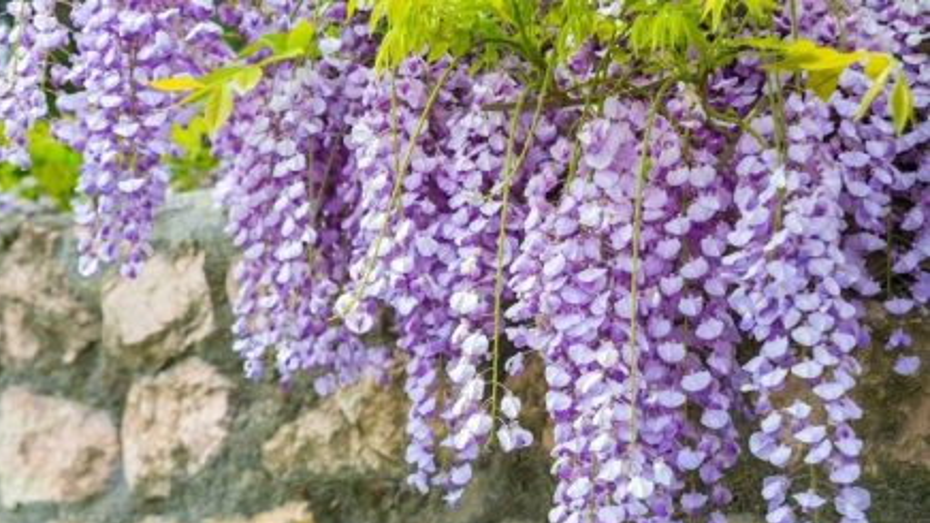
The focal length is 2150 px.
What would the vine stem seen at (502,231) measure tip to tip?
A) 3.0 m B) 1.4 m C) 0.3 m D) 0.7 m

C

